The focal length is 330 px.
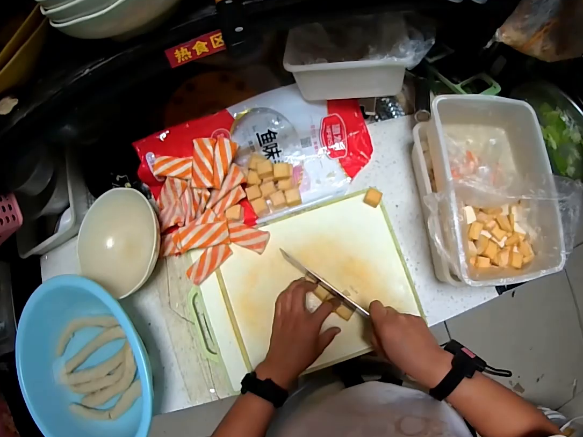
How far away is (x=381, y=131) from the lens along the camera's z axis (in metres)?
0.623

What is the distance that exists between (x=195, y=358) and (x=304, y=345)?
227 mm

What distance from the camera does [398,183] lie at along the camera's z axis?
0.594 m

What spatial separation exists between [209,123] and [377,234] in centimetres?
34.6

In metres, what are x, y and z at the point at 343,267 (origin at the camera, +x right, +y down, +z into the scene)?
(0.086, 0.081, 0.544)

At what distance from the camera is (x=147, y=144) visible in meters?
0.537

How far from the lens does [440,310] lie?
520 millimetres

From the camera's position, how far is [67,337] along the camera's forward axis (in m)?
0.534

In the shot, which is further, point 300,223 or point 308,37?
point 300,223

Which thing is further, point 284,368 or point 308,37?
point 308,37

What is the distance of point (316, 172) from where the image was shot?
0.611 metres

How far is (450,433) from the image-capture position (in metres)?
0.248

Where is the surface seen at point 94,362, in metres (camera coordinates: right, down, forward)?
(-0.397, 0.258, 0.520)

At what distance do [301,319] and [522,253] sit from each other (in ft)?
1.237

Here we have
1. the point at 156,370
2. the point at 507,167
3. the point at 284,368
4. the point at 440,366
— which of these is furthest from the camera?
the point at 156,370

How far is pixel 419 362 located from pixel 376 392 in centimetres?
7.4

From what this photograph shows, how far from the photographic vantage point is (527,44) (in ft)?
1.249

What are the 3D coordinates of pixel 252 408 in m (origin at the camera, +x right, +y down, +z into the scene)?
(-0.057, 0.243, 0.377)

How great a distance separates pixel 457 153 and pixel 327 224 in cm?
25.1

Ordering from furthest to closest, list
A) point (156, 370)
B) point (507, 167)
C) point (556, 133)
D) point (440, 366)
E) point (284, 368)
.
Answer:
point (556, 133), point (156, 370), point (507, 167), point (284, 368), point (440, 366)

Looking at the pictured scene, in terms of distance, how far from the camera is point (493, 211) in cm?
46.4

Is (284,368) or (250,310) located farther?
(250,310)

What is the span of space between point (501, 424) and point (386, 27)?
628 mm
